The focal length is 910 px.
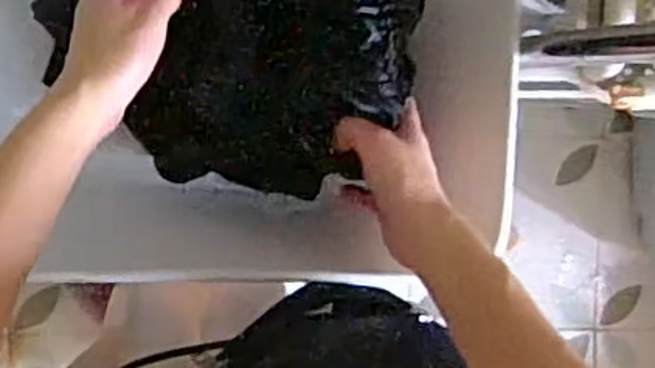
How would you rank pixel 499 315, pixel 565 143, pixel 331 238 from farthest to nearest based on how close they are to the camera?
pixel 565 143 > pixel 331 238 > pixel 499 315

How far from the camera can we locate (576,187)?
1305 millimetres

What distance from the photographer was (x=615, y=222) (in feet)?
4.228

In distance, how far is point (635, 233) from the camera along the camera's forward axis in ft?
4.147

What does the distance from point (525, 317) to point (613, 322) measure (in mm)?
934

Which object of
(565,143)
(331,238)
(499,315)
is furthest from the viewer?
(565,143)

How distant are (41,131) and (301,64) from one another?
0.214 meters

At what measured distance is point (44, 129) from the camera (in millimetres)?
414

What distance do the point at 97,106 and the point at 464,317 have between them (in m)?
0.214

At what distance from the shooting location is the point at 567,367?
428 mm

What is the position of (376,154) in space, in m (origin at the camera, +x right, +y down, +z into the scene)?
(0.027, -0.017, 0.511)

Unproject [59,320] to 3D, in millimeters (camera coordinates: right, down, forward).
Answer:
(-350, 178, 1171)

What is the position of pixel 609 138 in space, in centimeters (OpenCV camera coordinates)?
(37.8, -6.1, 123.7)

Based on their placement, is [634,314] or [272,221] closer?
[272,221]

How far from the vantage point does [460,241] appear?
47.5cm

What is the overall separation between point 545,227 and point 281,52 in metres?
0.785

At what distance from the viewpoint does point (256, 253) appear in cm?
62.1

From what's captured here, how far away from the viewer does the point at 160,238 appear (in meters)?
0.620

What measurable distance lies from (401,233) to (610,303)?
34.94 inches

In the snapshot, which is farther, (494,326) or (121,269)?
(121,269)

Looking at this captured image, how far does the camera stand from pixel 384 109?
1.730 feet

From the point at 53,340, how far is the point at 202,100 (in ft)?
2.249
